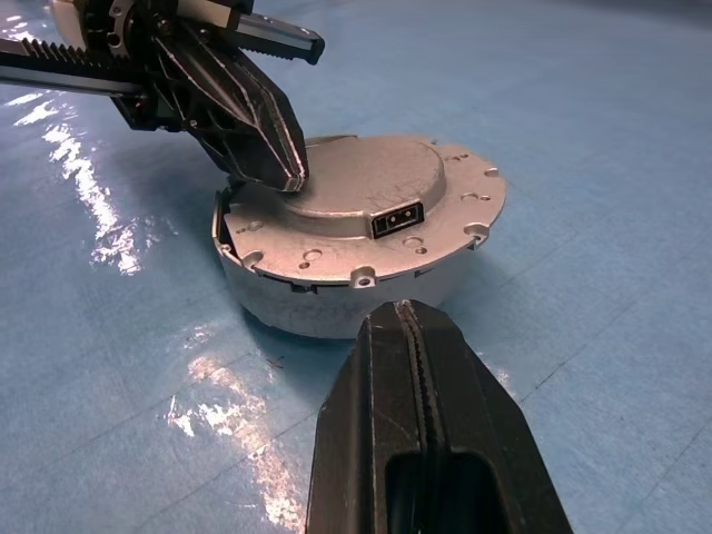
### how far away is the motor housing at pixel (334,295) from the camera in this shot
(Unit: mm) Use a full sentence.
The camera is separated from the motor housing at pixel (334,295) by 120 millimeters.

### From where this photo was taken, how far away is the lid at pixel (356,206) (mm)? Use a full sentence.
From where the picture was taken, the lid at pixel (356,206) is about 132 millimeters away.

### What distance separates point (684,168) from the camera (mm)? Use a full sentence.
From the lens, point (684,168) is about 237 millimeters away.

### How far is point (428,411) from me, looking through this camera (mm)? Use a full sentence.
The depth at point (428,411) is 65 millimeters.

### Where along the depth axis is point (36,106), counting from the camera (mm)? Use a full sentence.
Measured from the camera, point (36,106) is 333 millimeters away.

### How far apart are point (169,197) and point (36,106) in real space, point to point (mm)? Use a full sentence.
The Euclidean distance from point (169,197) to point (36,106) measures 196 millimeters.

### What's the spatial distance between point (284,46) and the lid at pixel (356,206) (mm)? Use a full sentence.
The actual distance between point (284,46) and the lid at pixel (356,206) is close to 100 millimeters.

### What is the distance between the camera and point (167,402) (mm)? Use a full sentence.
The depth at point (167,402) is 144 millimeters.

